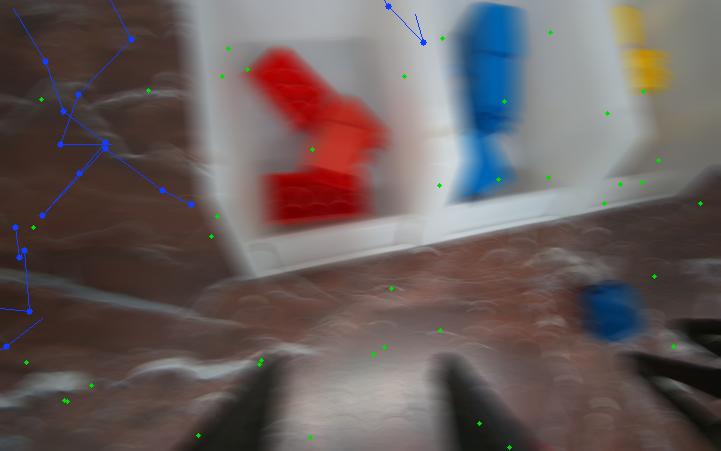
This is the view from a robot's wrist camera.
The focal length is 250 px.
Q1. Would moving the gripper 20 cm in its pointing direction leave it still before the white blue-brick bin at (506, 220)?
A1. No

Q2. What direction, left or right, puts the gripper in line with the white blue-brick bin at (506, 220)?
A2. right

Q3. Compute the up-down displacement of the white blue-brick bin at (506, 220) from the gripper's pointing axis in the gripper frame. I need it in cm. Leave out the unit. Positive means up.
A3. +0.8

